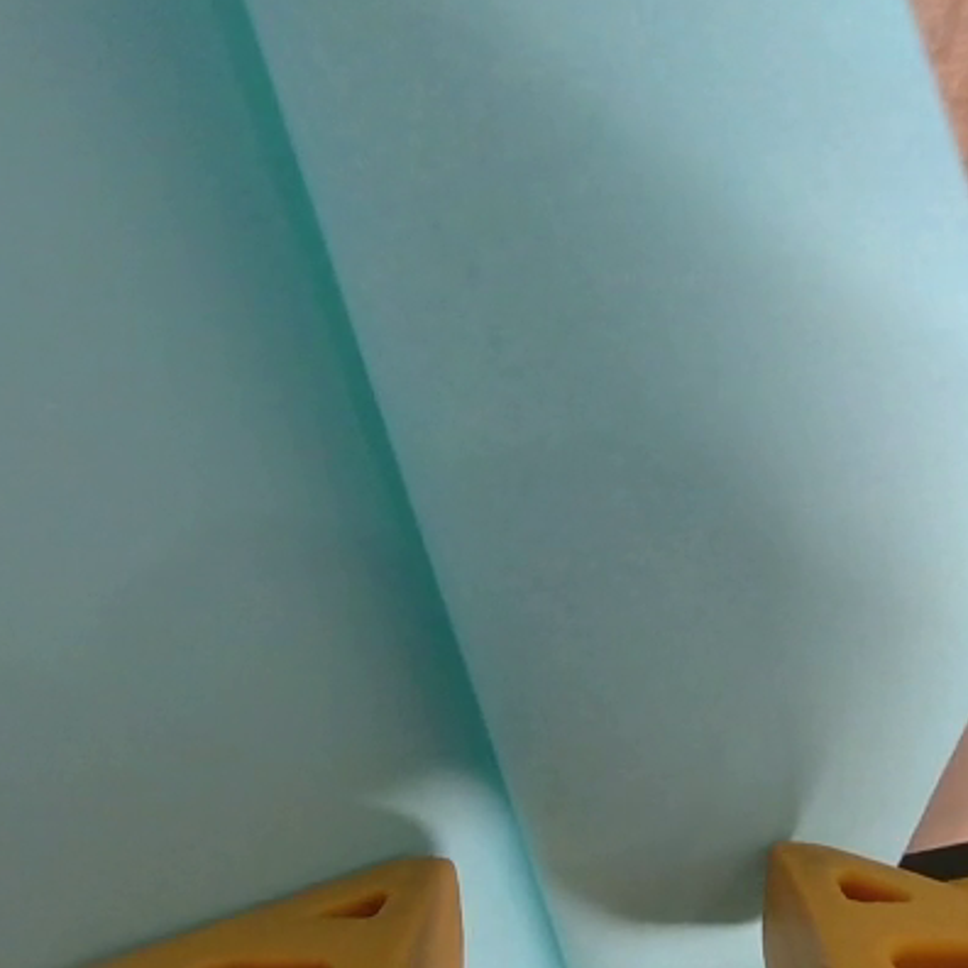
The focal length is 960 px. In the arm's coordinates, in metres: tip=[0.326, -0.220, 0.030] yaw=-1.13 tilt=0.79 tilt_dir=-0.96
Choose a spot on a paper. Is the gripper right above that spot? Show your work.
Paper: pixel (631, 402)
Where the gripper would land: (588, 878)
Offset right in the image ≈ 0.002 m
Offset up in the image ≈ 0.048 m
Image right, in the arm's axes = (cos(yaw), sin(yaw)) = (cos(-1.13), sin(-1.13)) = (0.427, -0.904)
Image up, in the arm's axes = (-sin(yaw), cos(yaw)) = (0.904, 0.427)
Move = offset right × image right + offset up × image up = 0.002 × (0.427, -0.904) + 0.048 × (0.904, 0.427) = (0.044, 0.019) m
Goal = tip + move = (0.326, -0.220) + (0.044, 0.019) = (0.370, -0.201) m
Distance to move = √(0.044² + 0.019²) = 0.048 m
Lined up (within 0.02 m)? 0.048 ≥ 0.02, so no
